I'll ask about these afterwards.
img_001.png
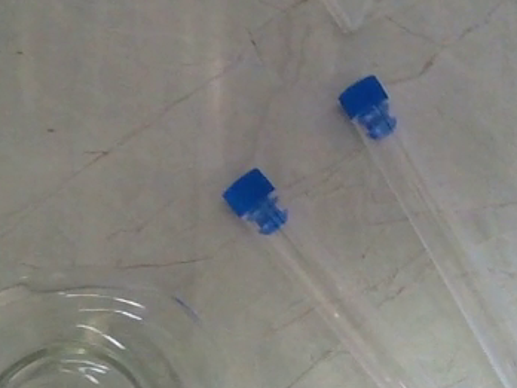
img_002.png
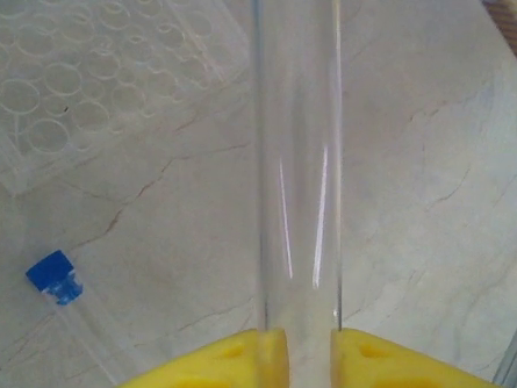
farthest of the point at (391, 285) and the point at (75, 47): the point at (391, 285)
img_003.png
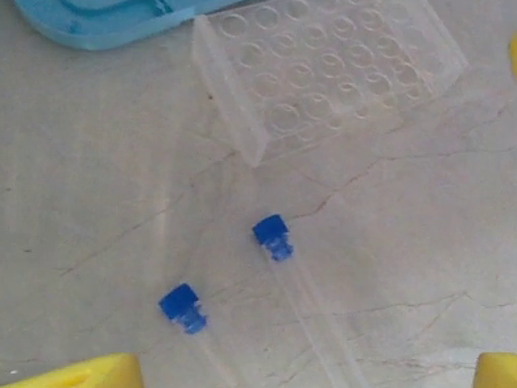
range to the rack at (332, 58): 11 inches
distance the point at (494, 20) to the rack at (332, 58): 6 inches
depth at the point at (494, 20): 14 inches
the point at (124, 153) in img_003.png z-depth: 10 inches
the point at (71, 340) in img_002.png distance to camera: 8 inches
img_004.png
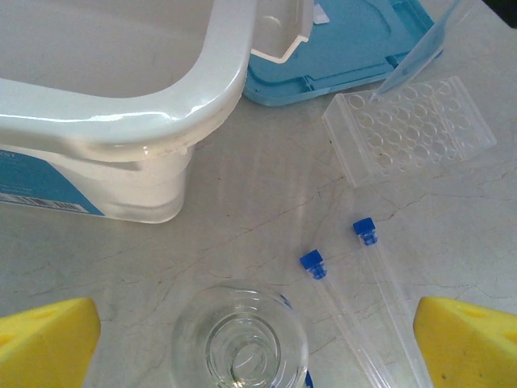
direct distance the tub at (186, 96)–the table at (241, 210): 7 inches
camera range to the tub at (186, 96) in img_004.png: 3 inches
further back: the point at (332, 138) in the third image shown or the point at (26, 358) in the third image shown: the point at (332, 138) in the third image shown
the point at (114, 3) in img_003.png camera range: 11 inches
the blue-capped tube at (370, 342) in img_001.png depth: 8 inches
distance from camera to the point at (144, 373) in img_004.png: 8 inches
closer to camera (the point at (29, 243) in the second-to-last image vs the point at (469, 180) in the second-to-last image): the point at (29, 243) in the second-to-last image
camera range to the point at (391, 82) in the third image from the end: 14 inches
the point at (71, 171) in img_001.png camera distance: 8 inches
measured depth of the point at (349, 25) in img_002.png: 13 inches
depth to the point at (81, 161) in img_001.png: 8 inches
